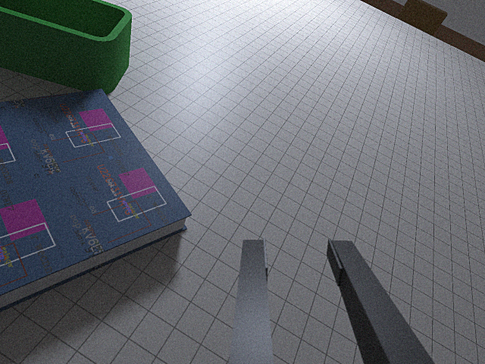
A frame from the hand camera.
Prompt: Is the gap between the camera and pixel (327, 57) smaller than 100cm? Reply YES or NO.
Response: YES

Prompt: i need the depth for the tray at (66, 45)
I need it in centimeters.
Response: 23.4cm

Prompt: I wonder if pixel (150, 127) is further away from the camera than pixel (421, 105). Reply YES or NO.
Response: NO

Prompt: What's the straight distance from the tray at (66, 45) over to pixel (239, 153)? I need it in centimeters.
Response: 14.4cm

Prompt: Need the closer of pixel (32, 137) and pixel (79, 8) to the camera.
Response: Pixel (32, 137)

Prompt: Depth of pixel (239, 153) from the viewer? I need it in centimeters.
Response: 26.5cm

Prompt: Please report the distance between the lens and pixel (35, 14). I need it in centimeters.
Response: 27.6cm

